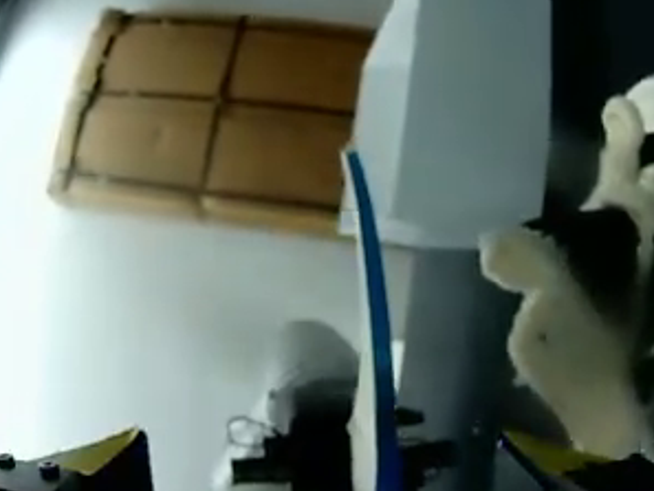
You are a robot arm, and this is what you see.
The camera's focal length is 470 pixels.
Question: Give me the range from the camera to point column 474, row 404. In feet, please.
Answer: About 1.5 feet.

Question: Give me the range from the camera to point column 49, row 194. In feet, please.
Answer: About 4.8 feet.

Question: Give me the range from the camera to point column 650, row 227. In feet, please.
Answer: About 0.5 feet.

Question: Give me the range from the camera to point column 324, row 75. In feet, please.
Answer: About 5.2 feet.

